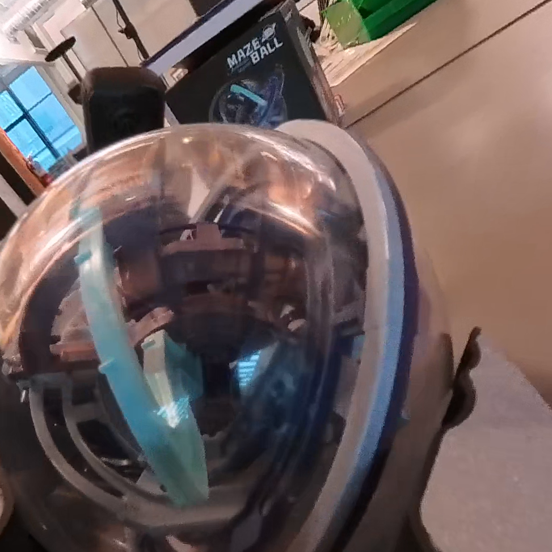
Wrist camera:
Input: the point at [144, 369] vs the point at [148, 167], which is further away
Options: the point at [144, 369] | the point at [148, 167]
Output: the point at [148, 167]
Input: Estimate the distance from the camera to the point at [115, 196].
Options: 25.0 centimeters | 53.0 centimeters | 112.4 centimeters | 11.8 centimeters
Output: 11.8 centimeters
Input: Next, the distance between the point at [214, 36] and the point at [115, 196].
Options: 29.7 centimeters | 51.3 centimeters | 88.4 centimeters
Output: 51.3 centimeters
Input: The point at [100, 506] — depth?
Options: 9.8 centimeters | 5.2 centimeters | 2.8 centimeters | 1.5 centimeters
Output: 9.8 centimeters
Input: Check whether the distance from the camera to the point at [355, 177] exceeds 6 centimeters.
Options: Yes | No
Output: Yes
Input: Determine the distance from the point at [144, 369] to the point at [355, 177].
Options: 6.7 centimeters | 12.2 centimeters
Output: 6.7 centimeters
